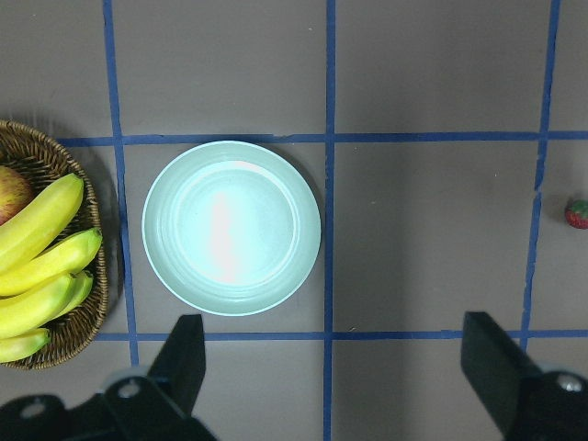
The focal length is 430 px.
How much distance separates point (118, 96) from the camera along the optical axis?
18.74 inches

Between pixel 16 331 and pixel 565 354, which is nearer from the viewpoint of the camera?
pixel 16 331

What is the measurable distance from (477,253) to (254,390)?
0.322 metres

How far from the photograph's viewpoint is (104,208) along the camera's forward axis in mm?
499

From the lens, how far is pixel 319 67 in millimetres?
470

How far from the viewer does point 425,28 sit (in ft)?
1.517

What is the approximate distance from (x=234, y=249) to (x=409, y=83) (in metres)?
0.271

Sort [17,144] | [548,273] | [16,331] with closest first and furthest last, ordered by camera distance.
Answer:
1. [16,331]
2. [17,144]
3. [548,273]

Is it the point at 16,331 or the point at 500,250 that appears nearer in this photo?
the point at 16,331

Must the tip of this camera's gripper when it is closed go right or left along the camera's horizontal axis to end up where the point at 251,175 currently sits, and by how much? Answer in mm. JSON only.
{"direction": "left", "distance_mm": 68}

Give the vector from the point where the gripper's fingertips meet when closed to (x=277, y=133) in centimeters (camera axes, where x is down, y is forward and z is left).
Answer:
(-13.4, 32.3, 3.9)

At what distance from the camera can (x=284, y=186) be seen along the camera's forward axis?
48.2 cm

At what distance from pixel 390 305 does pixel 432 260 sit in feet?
0.243

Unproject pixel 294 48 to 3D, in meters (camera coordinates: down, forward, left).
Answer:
(-0.185, 0.466, 0.008)

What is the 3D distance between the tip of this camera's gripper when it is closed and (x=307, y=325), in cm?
37.6

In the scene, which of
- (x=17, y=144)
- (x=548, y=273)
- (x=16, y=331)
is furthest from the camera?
(x=548, y=273)

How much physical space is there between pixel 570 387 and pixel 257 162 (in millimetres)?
408

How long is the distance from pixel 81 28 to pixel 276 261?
0.332 meters

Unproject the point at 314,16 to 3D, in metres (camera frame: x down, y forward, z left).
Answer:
(-0.217, 0.461, -0.014)

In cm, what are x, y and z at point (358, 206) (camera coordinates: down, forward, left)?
(-1.4, 49.7, -6.6)

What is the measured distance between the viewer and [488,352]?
0.407 feet

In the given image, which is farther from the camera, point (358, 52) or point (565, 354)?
point (565, 354)

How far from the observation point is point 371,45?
0.466m

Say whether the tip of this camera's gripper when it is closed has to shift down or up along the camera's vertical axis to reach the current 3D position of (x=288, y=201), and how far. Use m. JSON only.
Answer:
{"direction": "up", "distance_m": 0.058}

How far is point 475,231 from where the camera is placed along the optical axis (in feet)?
1.647

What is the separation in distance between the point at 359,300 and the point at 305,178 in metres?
0.161

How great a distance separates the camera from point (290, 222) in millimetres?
492
